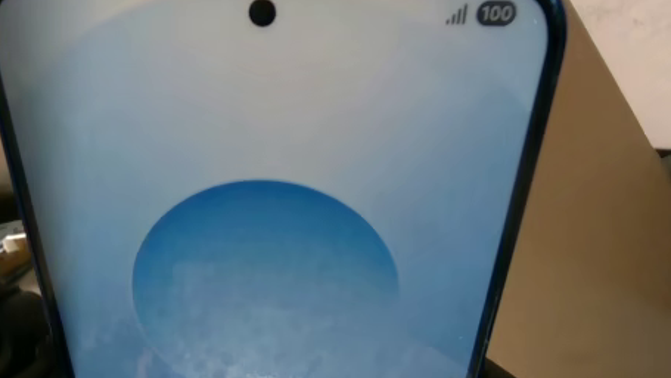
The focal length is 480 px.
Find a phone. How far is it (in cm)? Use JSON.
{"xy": [272, 121], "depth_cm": 6.4}
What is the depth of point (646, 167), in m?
0.771
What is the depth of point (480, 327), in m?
0.078
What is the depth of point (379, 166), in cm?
6.6
